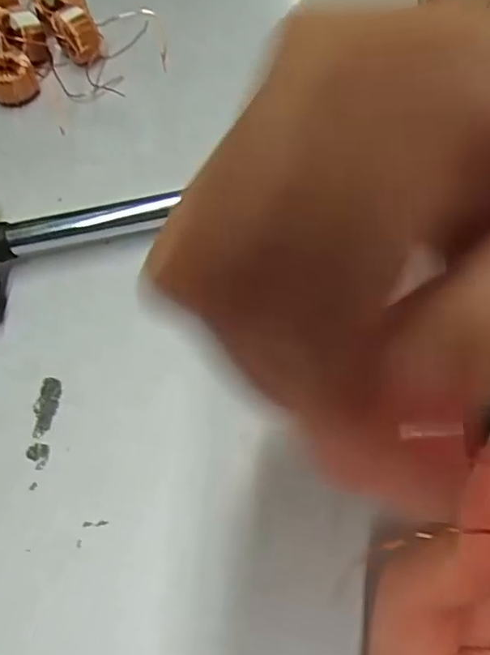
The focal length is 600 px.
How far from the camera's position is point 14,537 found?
194mm

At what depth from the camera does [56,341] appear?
23.0cm

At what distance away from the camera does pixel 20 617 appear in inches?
7.14

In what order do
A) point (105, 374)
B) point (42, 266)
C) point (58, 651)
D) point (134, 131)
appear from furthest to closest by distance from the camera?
1. point (134, 131)
2. point (42, 266)
3. point (105, 374)
4. point (58, 651)

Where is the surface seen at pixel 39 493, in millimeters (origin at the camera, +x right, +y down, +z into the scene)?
(-70, 56, 201)

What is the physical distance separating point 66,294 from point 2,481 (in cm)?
7.5

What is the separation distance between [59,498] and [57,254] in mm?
100

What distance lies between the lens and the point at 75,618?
0.590 ft

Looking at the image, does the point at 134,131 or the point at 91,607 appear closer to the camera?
the point at 91,607

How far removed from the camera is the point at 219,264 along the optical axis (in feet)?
0.278

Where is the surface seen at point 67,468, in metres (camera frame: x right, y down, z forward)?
(-0.061, 0.049, 0.205)

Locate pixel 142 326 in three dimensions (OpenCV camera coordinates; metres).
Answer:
(-0.038, 0.000, 0.223)

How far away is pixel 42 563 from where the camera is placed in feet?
0.621

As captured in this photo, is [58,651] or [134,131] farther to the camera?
[134,131]

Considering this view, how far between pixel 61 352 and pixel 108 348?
1.9 centimetres

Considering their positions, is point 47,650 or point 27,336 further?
point 27,336

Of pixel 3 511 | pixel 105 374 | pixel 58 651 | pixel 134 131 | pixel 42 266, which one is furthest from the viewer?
pixel 134 131

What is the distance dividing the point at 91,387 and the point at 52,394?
14mm

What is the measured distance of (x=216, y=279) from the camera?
85 mm

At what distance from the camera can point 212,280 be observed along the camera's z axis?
0.278 feet

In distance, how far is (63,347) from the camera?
0.229 meters

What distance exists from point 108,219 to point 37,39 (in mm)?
128

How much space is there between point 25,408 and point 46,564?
5.7 centimetres
